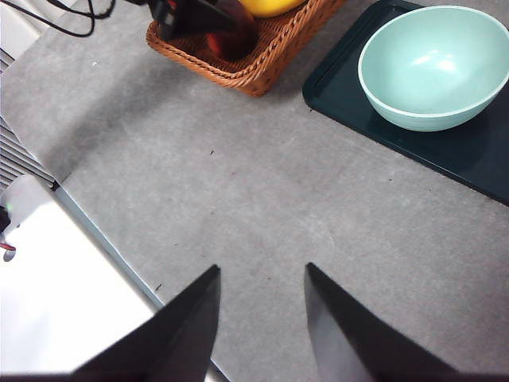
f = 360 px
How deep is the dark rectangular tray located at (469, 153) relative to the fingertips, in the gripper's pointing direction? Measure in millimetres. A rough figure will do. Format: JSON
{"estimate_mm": 201}
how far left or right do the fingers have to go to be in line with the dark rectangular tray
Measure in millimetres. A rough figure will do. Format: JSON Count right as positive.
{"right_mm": 182}
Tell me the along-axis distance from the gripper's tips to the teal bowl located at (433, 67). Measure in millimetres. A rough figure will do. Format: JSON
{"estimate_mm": 270}
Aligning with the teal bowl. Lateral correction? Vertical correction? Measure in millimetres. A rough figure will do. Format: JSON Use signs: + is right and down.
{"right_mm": 170, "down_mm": -56}
